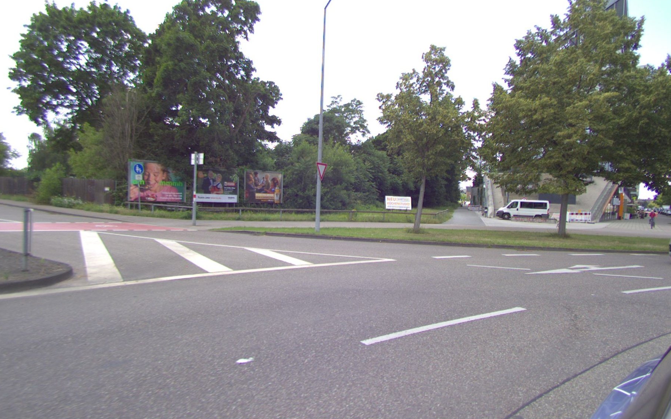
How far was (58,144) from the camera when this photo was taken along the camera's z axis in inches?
1620

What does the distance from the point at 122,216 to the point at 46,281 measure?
15962 mm

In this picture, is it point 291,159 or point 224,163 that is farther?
point 291,159

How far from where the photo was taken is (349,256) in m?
10.0

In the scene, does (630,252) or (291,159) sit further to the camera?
(291,159)

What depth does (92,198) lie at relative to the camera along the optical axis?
2497 cm

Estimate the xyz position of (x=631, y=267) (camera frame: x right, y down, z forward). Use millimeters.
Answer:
(7918, 1494, 9993)

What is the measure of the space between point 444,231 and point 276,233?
9.49 metres

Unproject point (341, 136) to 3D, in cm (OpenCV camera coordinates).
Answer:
(83, -1042, 5413)

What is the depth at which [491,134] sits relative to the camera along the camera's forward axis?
21.2m

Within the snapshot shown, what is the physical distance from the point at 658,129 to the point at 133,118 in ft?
96.8

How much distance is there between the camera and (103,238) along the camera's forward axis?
1151 centimetres

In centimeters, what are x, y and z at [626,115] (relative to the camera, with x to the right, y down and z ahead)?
(1330, -412, 1702)

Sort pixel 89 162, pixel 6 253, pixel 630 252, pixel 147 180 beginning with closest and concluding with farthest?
pixel 6 253, pixel 630 252, pixel 147 180, pixel 89 162

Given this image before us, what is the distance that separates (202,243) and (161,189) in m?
16.0

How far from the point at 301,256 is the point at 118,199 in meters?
19.5

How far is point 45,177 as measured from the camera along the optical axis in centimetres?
2850

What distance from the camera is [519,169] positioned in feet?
67.5

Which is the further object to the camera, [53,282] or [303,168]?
[303,168]

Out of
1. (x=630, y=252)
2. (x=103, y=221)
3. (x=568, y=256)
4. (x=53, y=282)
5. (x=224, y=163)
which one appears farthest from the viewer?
(x=224, y=163)

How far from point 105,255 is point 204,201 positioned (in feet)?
63.9

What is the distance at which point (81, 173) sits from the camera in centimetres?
2724

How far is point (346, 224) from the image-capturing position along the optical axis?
73.3 ft
